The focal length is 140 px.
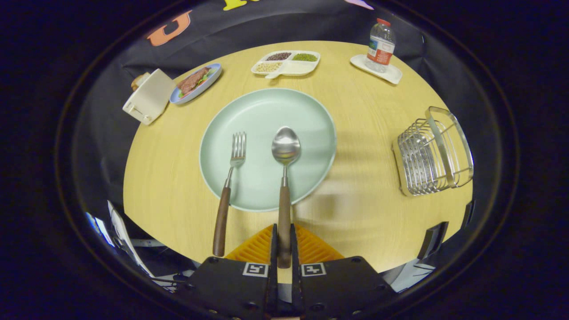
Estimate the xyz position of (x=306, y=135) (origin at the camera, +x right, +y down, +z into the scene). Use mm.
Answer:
(25, -44, 200)

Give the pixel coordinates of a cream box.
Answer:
[149,95]

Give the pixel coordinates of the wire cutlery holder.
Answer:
[433,153]

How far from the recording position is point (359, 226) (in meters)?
0.150

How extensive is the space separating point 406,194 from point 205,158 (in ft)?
0.986

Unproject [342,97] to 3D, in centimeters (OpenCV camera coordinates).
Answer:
(10.1, -14.0, 22.5)

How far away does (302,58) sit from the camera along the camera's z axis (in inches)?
10.74

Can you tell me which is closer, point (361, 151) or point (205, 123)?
point (361, 151)

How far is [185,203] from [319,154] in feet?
0.829

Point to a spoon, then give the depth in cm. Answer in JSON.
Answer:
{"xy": [285, 178], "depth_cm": 17.0}

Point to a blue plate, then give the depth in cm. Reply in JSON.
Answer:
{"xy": [195, 83], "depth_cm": 29.5}

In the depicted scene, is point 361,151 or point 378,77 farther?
point 378,77

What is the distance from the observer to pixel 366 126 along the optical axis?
0.199m

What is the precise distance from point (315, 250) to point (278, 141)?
0.158 meters

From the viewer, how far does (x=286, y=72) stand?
255 mm

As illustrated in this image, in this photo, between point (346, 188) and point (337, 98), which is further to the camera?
point (337, 98)

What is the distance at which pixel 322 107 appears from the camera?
186 mm

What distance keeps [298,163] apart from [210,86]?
0.366 meters

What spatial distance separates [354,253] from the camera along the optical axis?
13.5 centimetres

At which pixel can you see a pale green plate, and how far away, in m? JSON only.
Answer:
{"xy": [266, 111], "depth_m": 0.225}

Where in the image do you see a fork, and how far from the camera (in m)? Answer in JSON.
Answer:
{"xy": [227, 186], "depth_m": 0.165}

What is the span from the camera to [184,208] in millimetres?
199

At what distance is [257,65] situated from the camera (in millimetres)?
284
